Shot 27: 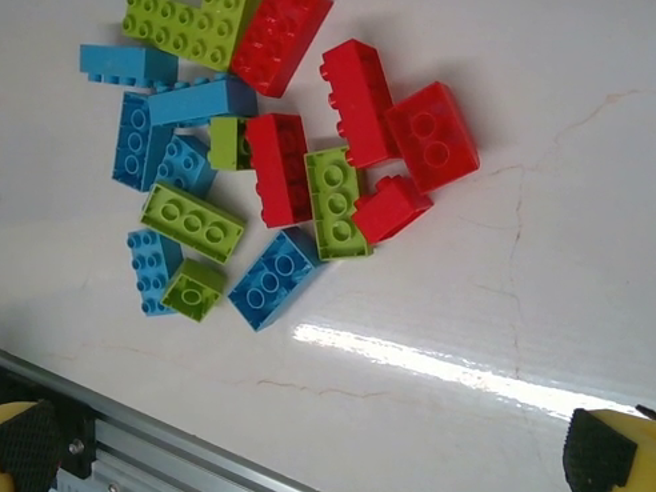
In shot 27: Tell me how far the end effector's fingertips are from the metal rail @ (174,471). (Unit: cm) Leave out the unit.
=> 38.3
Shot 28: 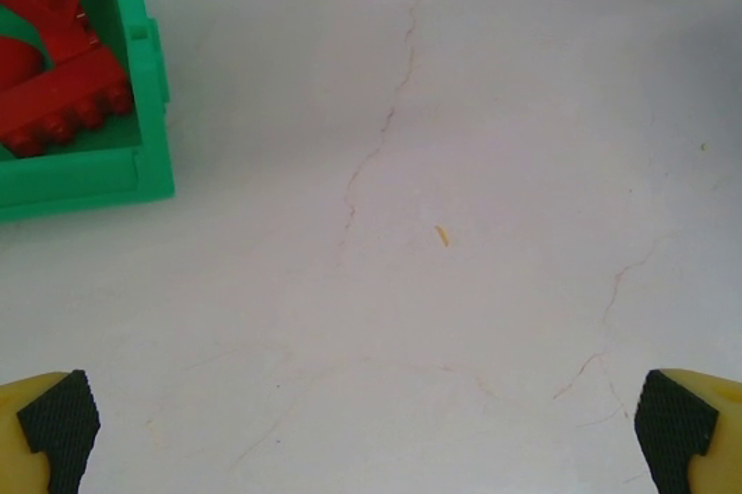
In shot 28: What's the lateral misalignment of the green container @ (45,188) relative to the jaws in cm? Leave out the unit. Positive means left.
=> 13.6
